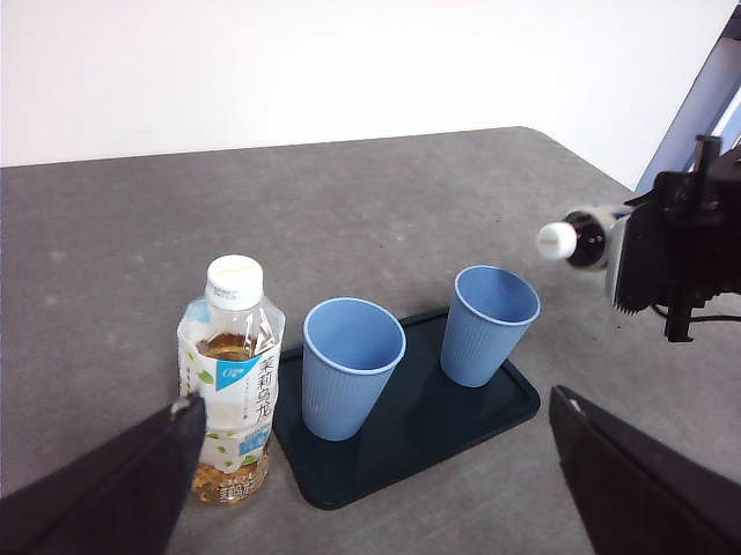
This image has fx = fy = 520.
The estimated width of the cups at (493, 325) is 7.5 cm.
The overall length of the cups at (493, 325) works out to 12.3 cm.
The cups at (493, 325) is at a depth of 47.5 cm.
